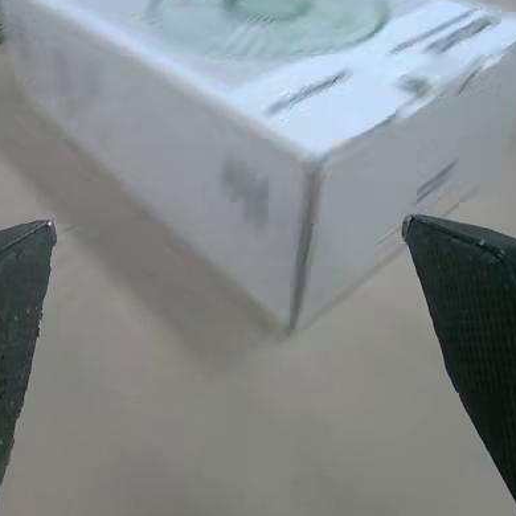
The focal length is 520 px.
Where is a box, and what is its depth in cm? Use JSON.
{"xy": [286, 103], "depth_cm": 17.3}
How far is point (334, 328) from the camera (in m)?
0.197
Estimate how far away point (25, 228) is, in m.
0.094
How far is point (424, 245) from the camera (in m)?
0.097
